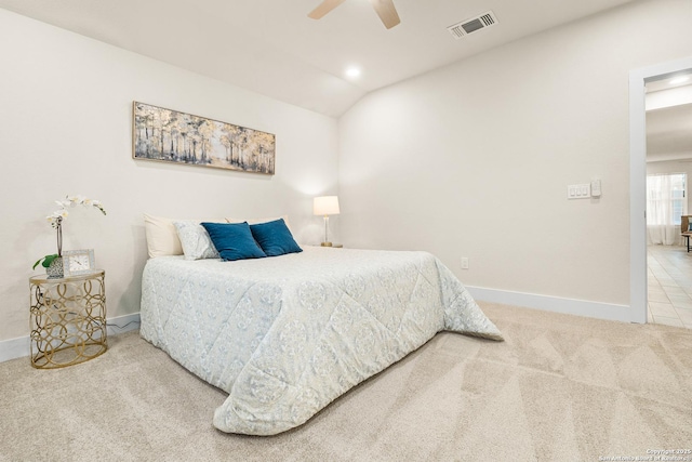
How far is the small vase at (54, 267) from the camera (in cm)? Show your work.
Endpoints: (58, 256), (58, 278)
Actual span ≈ 14.3 cm
Span in pixels = 278 - 256 = 22 px
Focal length ≈ 330 px
Distance = focal length * actual span / span in pixels = 330 * 14.3 / 22 = 214.5 cm
